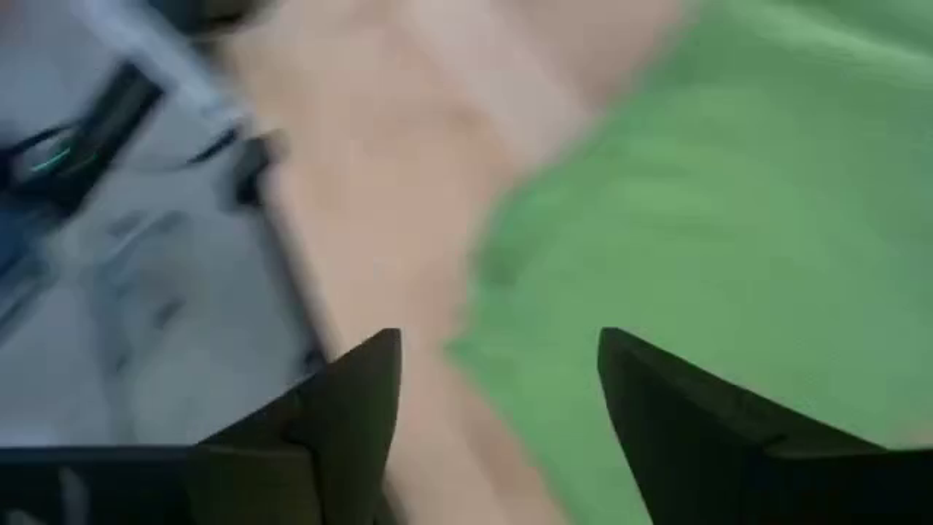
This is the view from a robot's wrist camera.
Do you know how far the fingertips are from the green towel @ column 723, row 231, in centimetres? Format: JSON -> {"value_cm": 12.7}
